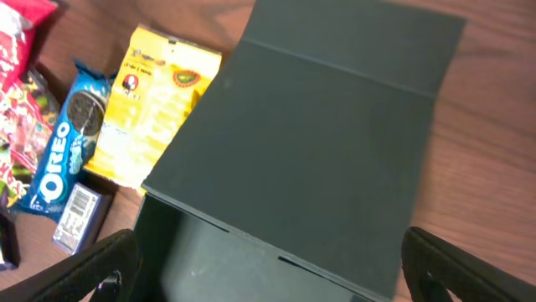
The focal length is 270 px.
Q: How wide do my fingers need to spread to hold the small box at (88, 204)?
A: Roughly 0.043 metres
Q: Measure the straight-line distance from the red snack packet at (23, 13) to the small box at (88, 204).
A: Roughly 0.240 metres
Q: How far does the camera sit from the yellow foil snack packet at (168, 70)?
A: Roughly 0.279 metres
Q: Please tell me the depth of the small box at (88, 204) as seen from the camera.
A: Roughly 0.298 metres
Q: Estimate the actual length of the small box at (88, 204).
A: Roughly 0.076 metres
